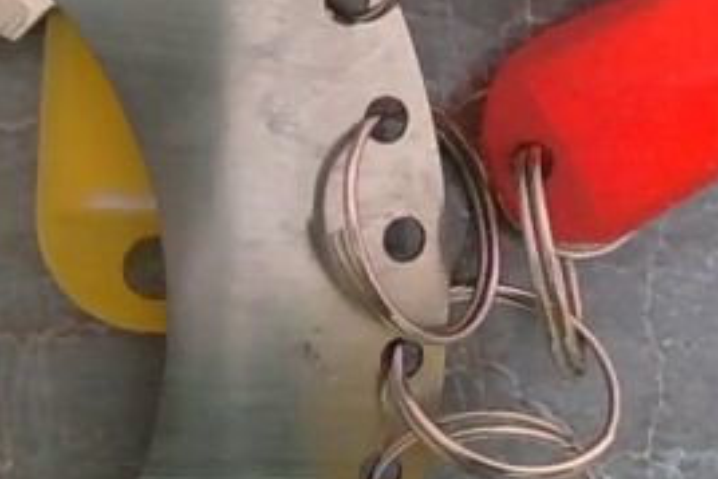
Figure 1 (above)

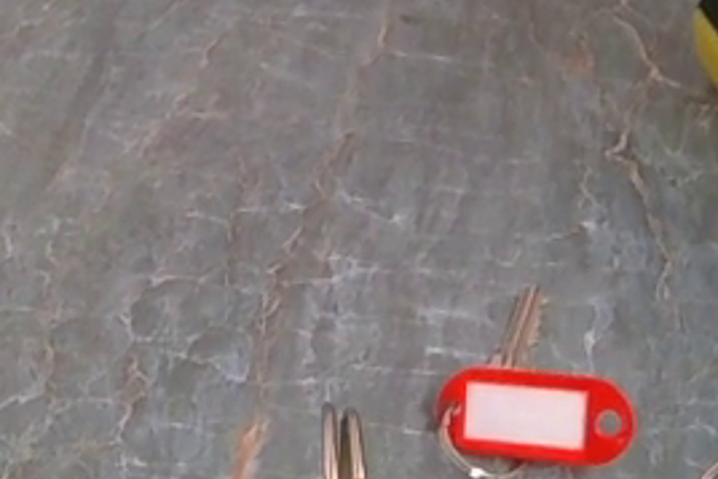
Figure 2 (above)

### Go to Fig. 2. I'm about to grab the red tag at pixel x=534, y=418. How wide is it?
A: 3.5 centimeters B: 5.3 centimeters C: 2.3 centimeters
C

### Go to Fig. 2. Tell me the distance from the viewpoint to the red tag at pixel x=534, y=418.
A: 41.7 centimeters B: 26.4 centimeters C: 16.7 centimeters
B

